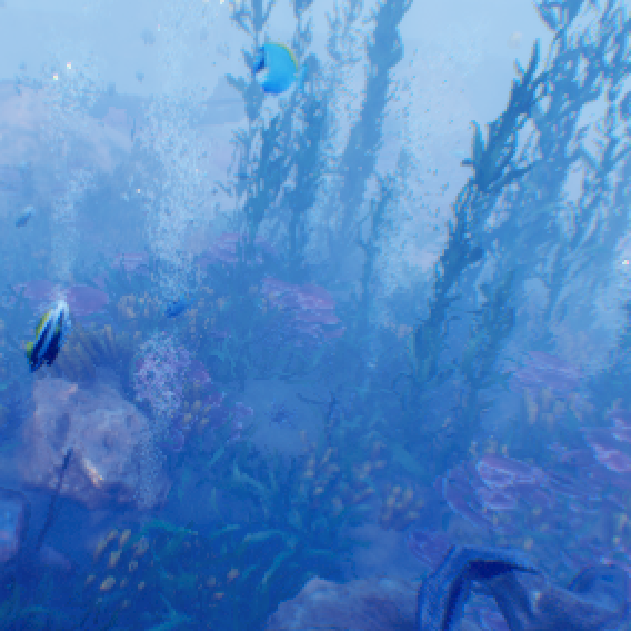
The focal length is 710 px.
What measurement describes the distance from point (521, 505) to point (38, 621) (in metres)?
6.95

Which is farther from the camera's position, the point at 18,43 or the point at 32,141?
the point at 18,43

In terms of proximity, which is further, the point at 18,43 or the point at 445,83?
the point at 18,43

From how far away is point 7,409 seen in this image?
980cm

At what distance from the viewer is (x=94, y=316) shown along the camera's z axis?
39.9 feet

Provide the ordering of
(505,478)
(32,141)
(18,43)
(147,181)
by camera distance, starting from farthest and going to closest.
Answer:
(18,43), (147,181), (32,141), (505,478)

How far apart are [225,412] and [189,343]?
4.75 ft

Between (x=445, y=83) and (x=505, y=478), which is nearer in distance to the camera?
(x=505, y=478)

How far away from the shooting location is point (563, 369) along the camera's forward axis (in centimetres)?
1409

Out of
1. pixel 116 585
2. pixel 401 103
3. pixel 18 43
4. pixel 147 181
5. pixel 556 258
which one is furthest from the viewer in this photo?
pixel 18 43

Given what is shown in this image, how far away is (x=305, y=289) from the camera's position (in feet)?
45.1

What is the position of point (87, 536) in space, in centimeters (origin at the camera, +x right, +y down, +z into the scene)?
(-291, 284, 855)

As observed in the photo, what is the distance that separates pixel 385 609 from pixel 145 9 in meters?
45.4

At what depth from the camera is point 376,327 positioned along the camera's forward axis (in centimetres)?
1464

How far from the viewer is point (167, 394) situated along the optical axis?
10.3 meters

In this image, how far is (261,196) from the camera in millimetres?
13068

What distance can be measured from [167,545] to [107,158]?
1676cm

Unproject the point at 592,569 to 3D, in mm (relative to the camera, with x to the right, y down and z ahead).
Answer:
(2496, 2415, 7214)

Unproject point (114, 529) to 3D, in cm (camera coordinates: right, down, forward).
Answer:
(-248, 265, 831)

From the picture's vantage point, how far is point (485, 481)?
10612 millimetres

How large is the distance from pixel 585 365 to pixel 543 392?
2.57m

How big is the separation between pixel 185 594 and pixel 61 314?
482 cm

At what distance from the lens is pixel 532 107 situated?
45.8 feet
